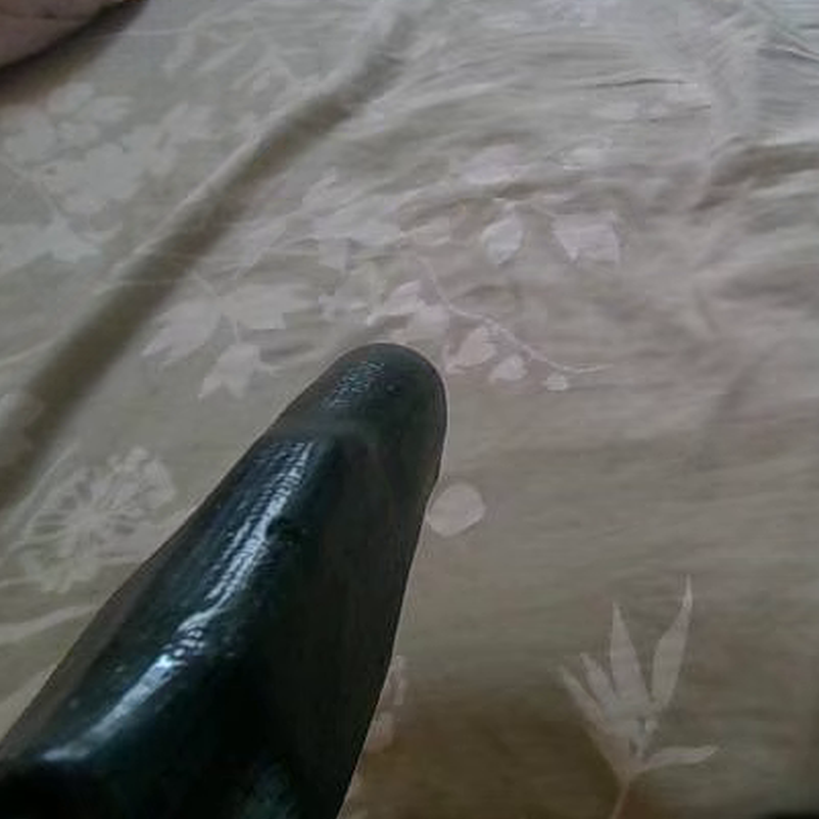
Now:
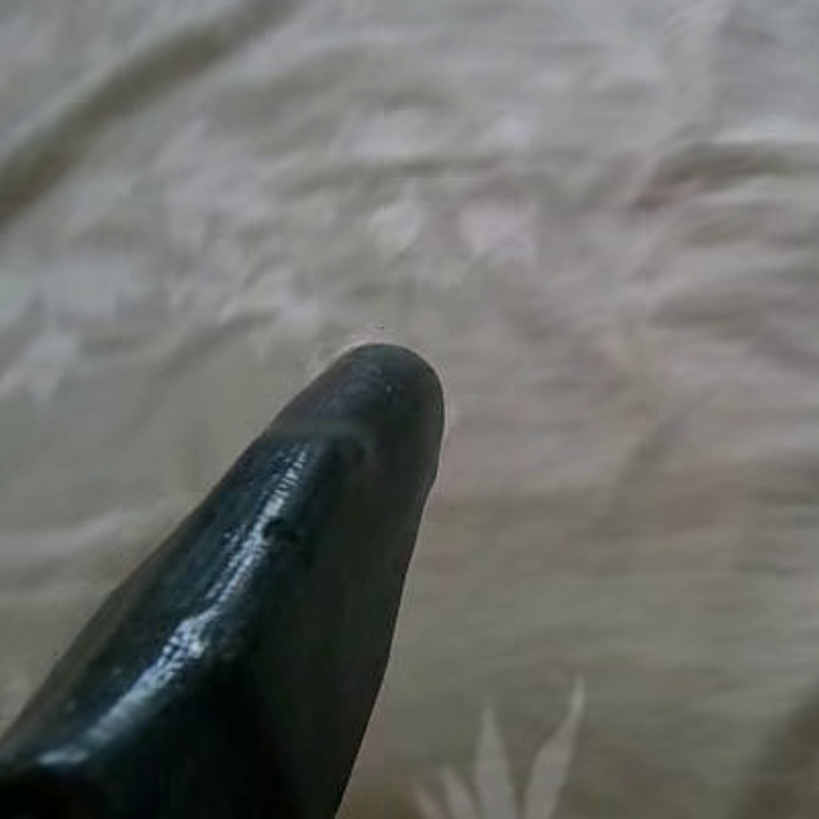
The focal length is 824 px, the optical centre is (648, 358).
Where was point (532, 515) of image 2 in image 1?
[636, 456]
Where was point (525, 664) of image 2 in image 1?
[642, 571]
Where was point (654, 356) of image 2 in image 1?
[726, 324]
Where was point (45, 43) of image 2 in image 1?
[204, 124]
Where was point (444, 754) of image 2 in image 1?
[583, 644]
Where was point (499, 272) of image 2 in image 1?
[590, 269]
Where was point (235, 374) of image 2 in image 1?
hidden
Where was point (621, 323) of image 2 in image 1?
[696, 301]
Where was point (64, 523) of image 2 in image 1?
hidden
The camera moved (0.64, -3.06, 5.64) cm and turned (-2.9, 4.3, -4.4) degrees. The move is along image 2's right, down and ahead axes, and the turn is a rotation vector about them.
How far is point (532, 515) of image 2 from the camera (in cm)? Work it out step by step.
Same point in image 1: (636, 456)
Lens distortion: small
With the camera's turn undone = (636, 456) rotated by (2.9, -4.3, 4.4) degrees = (568, 411)
Parallax in y = 411 - 515 = -104 px
Pixels from centre = 411 - 358 = 53 px
Depth = (focal length * move down - pixels from centre * move ahead) / parallax = (824 * (-3.06) - 53 * 5.64) / (-104) = (-2521.44 - 298.92) / (-104) = -2820.36 / (-104) = 27.1 cm
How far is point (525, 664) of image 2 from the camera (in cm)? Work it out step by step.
Same point in image 1: (642, 571)
Lens distortion: small
With the camera's turn undone = (642, 571) rotated by (2.9, -4.3, 4.4) degrees = (566, 524)
Parallax in y = 524 - 664 = -140 px
Pixels from centre = 524 - 358 = 166 px
Depth = (focal length * move down - pixels from centre * move ahead) / parallax = (824 * (-3.06) - 166 * 5.64) / (-140) = (-2521.44 - 936.24) / (-140) = -3457.68 / (-140) = 24.7 cm
